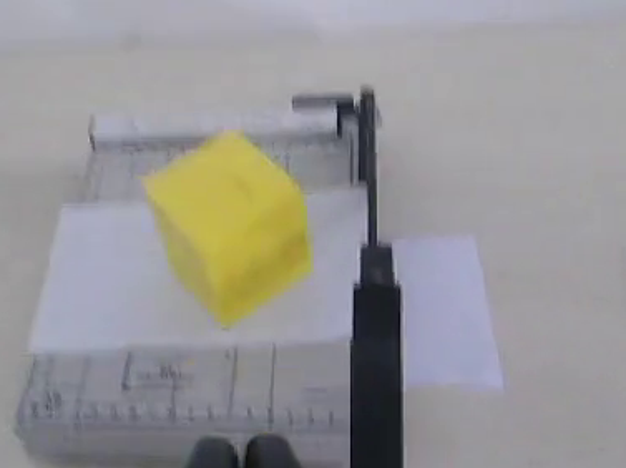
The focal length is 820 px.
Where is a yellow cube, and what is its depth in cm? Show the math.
Location: (226, 204)
Endpoints: (186, 154), (279, 292)
Apparent size = √((279 − 186)² + (292 − 154)²) = 166 px
Physical size ≈ 8.8 cm
Distance from the camera = focal length × physical size ÷ apparent size = 820 × 8.8 ÷ 166 = 43.5 cm
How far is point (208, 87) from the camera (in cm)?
62.6
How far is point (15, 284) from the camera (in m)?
0.531
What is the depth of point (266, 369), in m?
0.418
